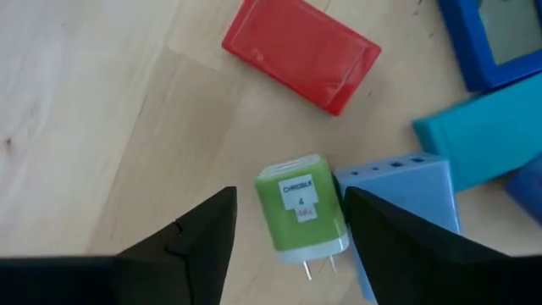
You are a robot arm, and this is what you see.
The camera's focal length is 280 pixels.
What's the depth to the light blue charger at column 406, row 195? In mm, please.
Close to 109 millimetres.

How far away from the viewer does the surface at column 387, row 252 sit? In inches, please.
It's roughly 3 inches from the lens.

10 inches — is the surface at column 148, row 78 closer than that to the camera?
yep

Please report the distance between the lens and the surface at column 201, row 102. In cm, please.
Approximately 14 centimetres.

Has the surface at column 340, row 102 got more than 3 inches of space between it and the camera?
yep

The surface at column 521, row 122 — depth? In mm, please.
The surface at column 521, row 122 sits about 111 millimetres away.

